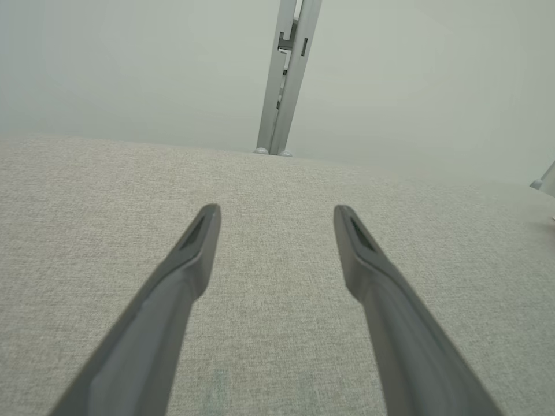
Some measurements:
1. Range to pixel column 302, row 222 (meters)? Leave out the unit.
0.277
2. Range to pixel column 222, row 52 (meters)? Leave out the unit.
0.555
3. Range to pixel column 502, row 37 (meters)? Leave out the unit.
0.649
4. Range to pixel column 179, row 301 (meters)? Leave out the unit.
0.071
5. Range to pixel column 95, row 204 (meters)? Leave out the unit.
0.243
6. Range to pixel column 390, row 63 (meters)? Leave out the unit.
0.640
